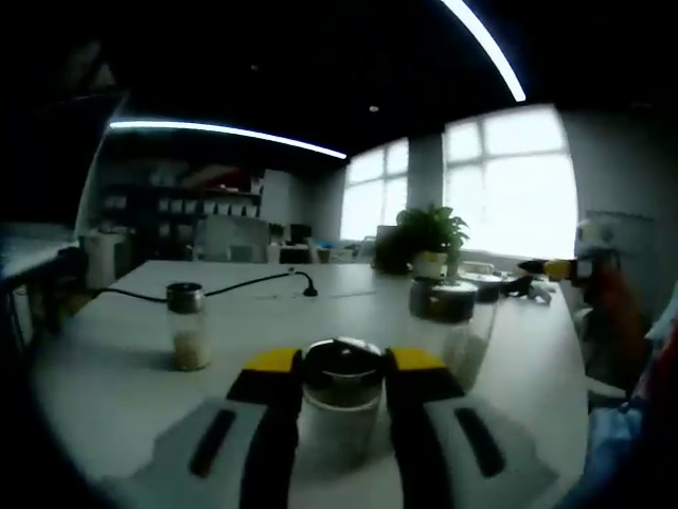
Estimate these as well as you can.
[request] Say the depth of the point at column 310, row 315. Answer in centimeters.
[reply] 40.9
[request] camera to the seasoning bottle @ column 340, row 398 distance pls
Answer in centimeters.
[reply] 9.1
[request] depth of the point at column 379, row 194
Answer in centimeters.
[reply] 367.0
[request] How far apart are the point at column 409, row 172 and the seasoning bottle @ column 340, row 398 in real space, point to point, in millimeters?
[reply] 3384
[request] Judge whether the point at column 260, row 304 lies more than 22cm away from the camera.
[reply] Yep.
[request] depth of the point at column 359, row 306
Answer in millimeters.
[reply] 501
